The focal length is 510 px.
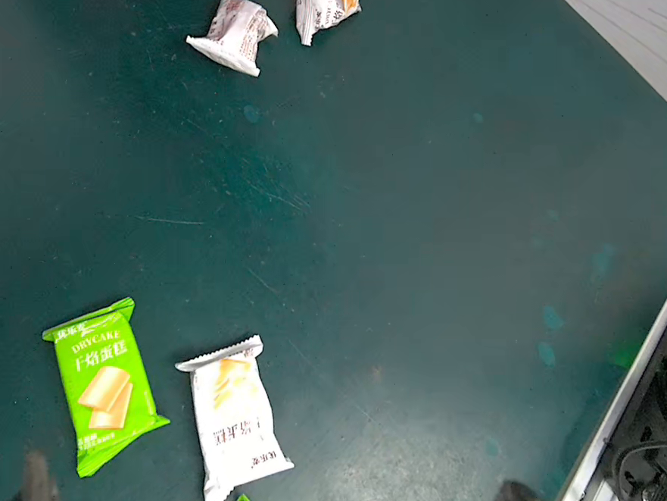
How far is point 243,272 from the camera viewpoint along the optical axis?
0.34 m

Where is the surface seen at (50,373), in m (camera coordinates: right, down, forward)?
(-0.165, 0.066, 0.283)

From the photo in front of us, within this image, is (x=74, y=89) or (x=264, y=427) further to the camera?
(x=74, y=89)

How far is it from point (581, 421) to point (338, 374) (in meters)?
0.19

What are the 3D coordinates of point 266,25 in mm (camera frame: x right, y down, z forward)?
(-54, -166, 388)

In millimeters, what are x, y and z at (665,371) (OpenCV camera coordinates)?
(252, 85, 428)

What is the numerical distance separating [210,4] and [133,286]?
22.6 centimetres

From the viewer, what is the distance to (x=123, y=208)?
1.064 ft

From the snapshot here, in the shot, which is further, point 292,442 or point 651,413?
point 651,413

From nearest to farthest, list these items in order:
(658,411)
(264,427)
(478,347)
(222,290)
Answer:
1. (264,427)
2. (222,290)
3. (478,347)
4. (658,411)

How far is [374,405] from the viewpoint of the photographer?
349 millimetres

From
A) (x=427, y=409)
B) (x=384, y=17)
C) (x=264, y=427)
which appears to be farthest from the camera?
(x=384, y=17)

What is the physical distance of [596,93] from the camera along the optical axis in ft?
1.71

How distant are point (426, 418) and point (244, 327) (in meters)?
0.14

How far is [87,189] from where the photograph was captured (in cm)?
31.9

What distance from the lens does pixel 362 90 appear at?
42.4 centimetres

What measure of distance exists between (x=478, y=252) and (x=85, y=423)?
30.1 cm

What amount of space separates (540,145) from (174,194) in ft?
1.07

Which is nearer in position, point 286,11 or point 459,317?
point 459,317

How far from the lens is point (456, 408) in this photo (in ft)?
1.21

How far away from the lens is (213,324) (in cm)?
32.5

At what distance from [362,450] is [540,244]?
22.2 centimetres

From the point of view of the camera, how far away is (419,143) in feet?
1.41
